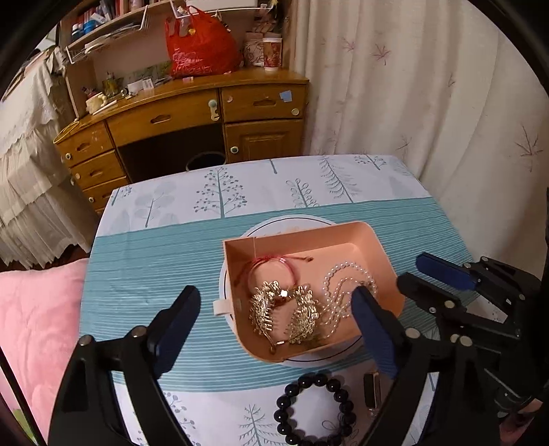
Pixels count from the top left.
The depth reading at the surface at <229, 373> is 7.1 inches.
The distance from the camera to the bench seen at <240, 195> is 13.1 inches.
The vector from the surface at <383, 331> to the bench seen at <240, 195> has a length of 11.6 inches.
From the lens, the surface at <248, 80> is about 24.6 inches away.
